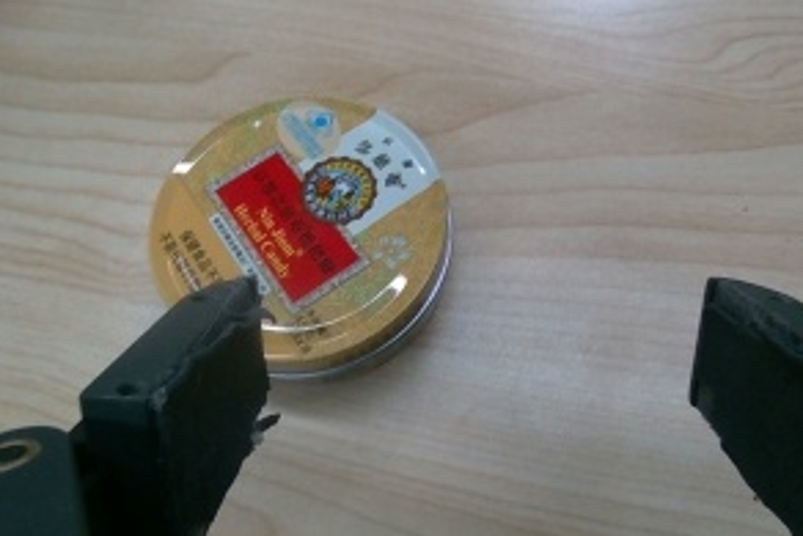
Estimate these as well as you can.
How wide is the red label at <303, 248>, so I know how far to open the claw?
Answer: 14 millimeters.
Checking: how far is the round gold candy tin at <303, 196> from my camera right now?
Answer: 140 millimeters.
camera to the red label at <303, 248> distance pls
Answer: 134 millimeters.
